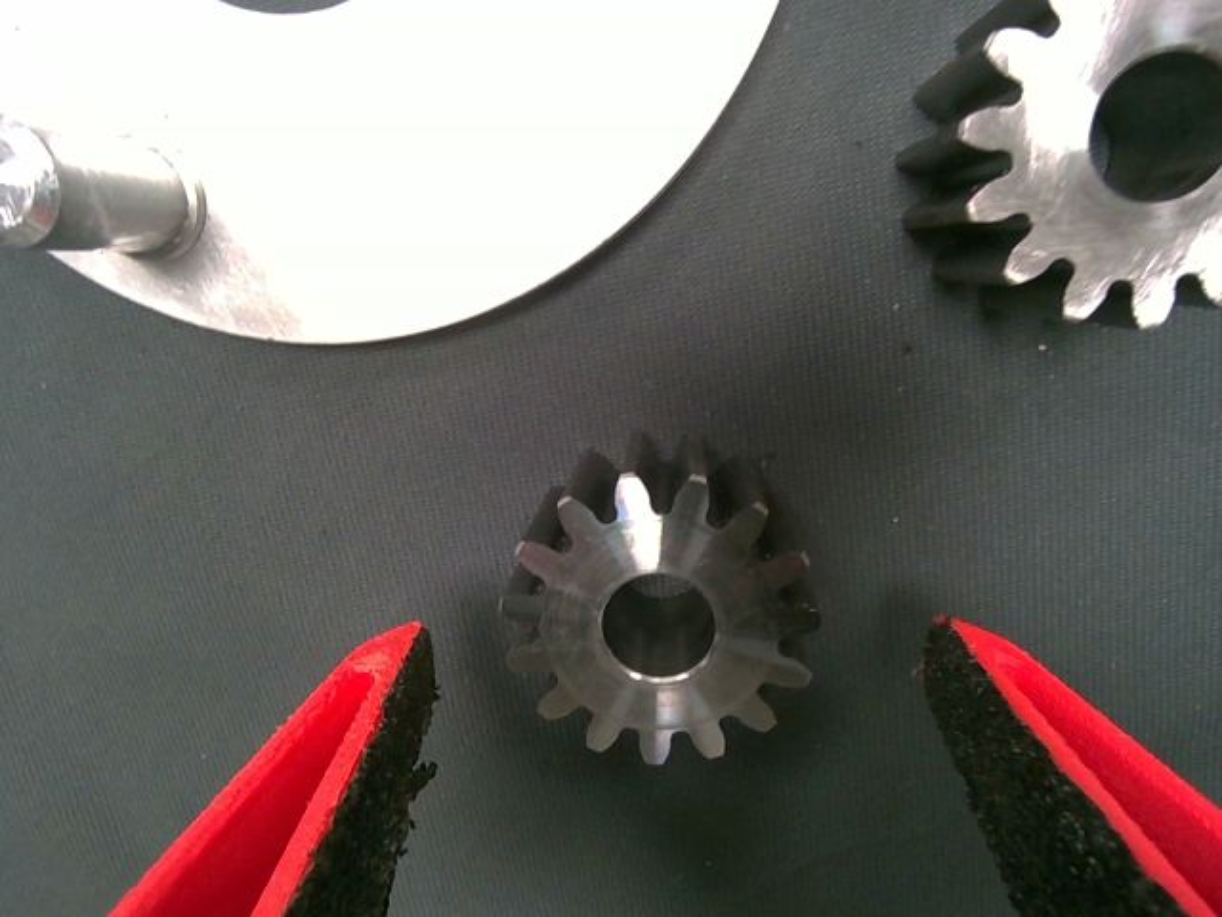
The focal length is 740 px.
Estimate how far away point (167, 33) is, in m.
0.098
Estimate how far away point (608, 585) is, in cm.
9.4
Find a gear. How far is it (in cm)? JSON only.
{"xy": [655, 600], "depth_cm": 10.5}
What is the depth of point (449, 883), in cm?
15.0
